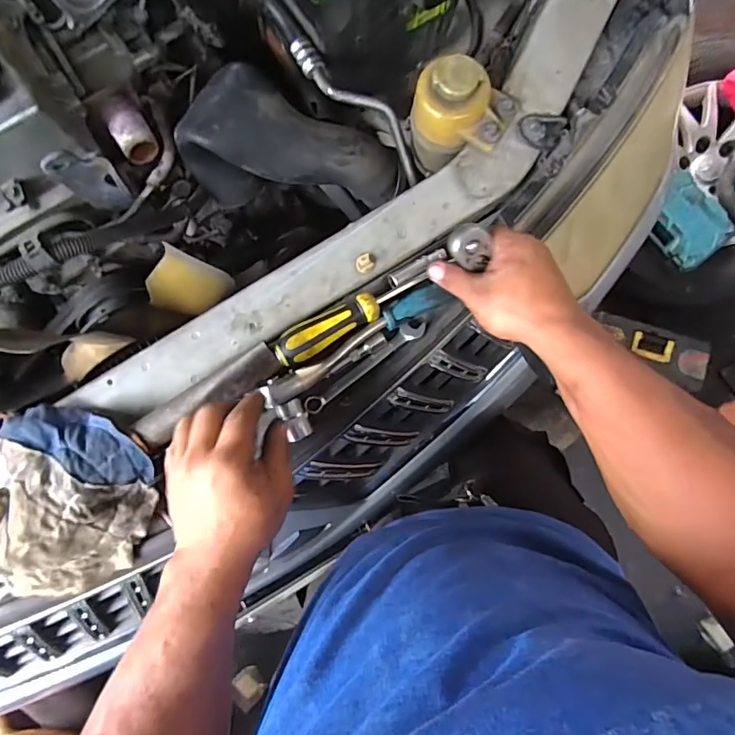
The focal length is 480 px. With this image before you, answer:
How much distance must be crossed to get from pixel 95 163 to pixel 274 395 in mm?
287

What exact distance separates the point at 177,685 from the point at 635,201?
27.73 inches

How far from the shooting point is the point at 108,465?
16.76 inches

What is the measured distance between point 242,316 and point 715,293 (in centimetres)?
152.8

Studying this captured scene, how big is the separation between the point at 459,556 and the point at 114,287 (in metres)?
0.612

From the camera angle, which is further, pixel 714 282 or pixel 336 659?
pixel 714 282

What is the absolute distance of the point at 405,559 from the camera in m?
0.353

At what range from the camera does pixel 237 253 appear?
807 mm

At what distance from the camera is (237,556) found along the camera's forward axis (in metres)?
0.348

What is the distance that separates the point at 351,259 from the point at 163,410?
22.7 centimetres

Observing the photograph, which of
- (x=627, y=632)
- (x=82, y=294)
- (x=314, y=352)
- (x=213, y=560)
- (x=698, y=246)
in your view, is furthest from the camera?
(x=698, y=246)

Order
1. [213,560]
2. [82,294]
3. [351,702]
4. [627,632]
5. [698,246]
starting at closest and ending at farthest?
[351,702], [627,632], [213,560], [82,294], [698,246]

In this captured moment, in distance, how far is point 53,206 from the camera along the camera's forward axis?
50.2 cm

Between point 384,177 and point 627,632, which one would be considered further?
point 384,177

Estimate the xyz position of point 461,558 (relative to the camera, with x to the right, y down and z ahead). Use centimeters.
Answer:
(6.8, 13.7, 34.6)

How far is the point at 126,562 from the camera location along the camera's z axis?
462mm

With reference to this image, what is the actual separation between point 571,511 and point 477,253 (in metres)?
0.334

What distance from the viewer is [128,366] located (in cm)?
45.9

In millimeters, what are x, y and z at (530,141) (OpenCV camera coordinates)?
(163, -226, 480)

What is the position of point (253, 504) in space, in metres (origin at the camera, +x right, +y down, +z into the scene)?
(-0.083, 0.099, 0.348)

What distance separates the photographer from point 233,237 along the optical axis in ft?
2.658

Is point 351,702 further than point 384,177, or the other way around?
point 384,177

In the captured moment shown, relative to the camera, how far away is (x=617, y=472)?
362 mm
